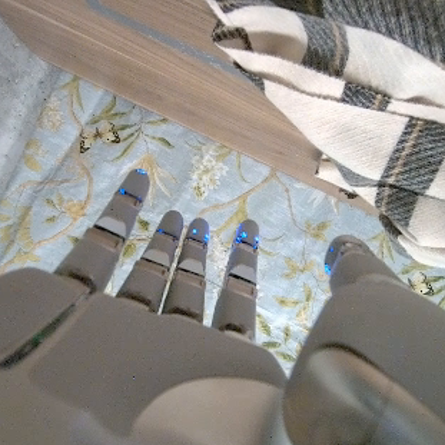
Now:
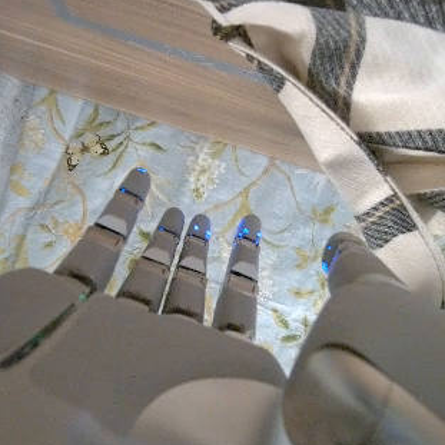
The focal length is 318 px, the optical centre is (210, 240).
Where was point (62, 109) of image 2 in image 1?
[82, 95]
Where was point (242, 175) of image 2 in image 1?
[243, 180]
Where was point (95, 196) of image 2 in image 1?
[101, 180]
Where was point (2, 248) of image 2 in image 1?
[7, 215]
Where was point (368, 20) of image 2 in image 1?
[348, 32]
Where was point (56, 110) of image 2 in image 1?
[77, 96]
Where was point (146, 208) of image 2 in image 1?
[147, 204]
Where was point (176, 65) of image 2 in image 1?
[188, 62]
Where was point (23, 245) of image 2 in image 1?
[27, 216]
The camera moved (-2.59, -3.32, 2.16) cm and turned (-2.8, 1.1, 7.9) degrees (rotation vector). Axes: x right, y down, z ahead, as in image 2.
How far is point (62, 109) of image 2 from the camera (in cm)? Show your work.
Match in image 1: (82, 95)
Lens distortion: small, but non-square pixels can throw off triangulation
Estimated depth ≈ 60.0 cm
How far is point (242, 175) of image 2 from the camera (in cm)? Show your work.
Match in image 1: (243, 180)
Lens distortion: small, but non-square pixels can throw off triangulation
Estimated depth ≈ 60.7 cm
